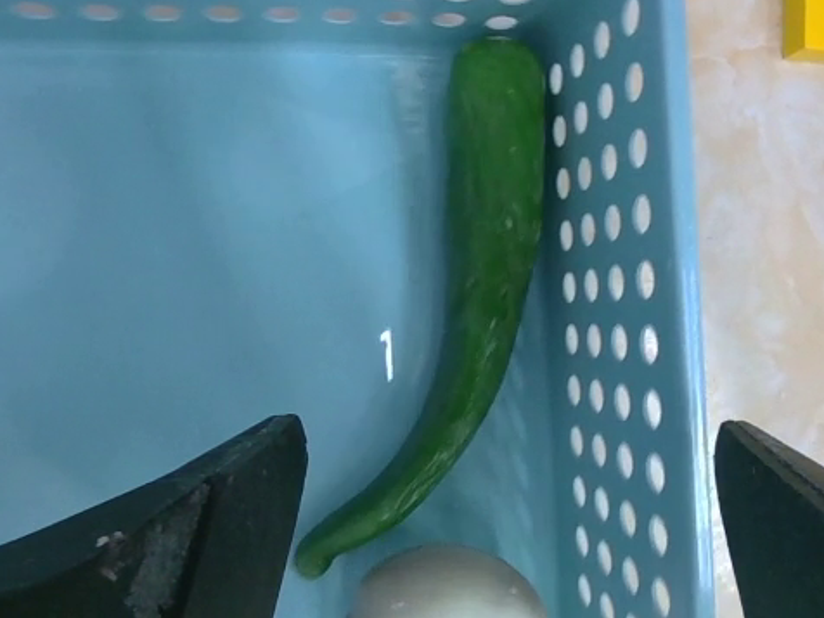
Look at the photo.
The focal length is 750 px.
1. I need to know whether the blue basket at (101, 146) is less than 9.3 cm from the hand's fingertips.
no
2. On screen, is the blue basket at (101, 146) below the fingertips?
no
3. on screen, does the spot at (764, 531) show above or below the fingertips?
below
